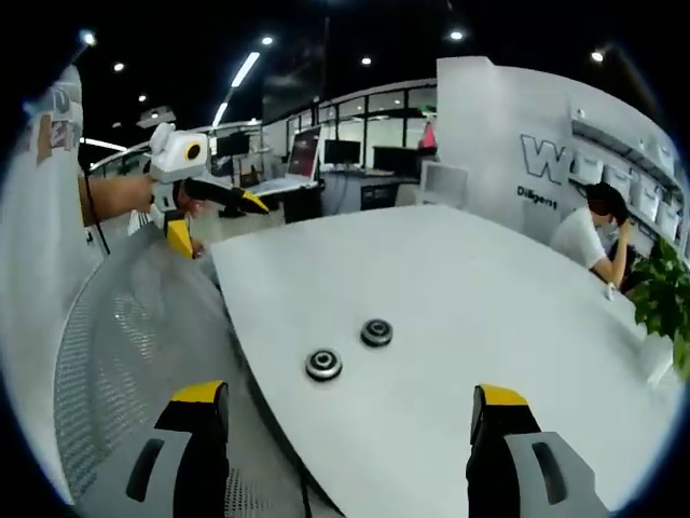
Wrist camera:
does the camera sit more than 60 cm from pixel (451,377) no
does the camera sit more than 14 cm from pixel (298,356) yes
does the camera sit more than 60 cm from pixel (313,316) no
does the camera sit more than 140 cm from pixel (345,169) yes
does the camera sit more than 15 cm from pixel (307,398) yes
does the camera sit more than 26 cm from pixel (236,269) yes
